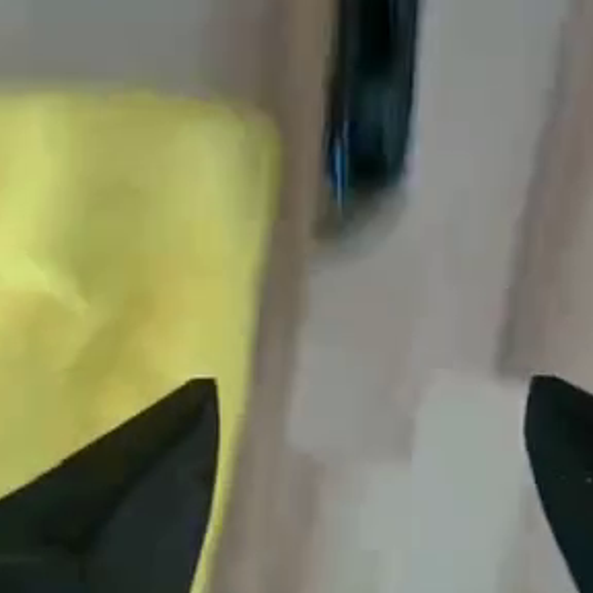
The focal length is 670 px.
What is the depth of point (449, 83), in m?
0.211
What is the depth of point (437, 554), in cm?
22.5
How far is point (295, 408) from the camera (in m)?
0.211
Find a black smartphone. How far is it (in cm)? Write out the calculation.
Pixel: (375, 68)
Opposite edges: (329, 77), (411, 82)
Size in the image = √((411 - 329)² + (82 - 77)²) = 82 px
True size ≈ 2.5 cm
Depth = focal length · true size / size in the image = 670 · 2.5 / 82 = 20.4 cm
